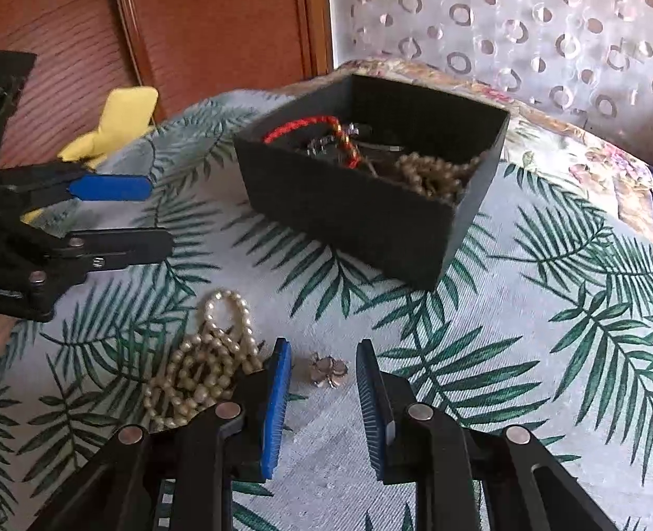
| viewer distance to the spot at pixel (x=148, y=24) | 22.9 inches |
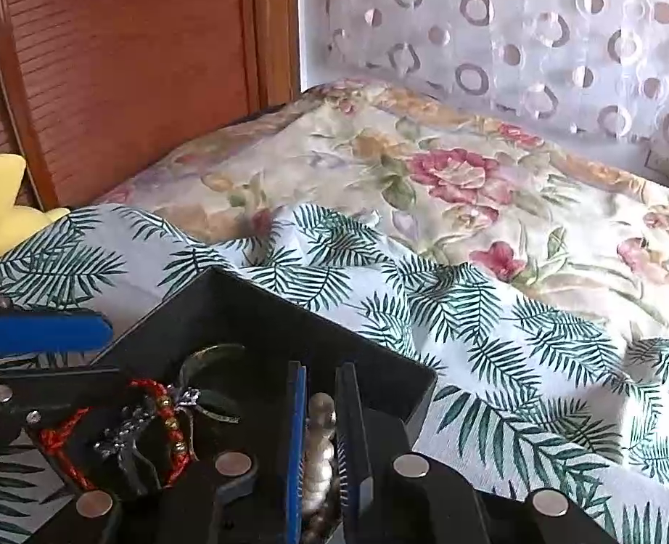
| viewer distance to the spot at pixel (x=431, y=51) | 70.0 inches |
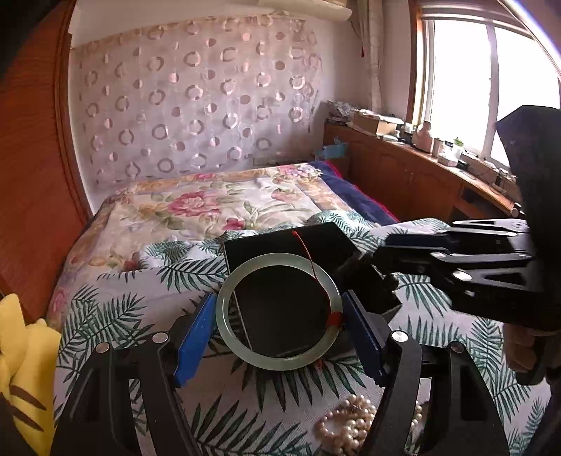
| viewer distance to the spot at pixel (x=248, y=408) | 5.2 inches |
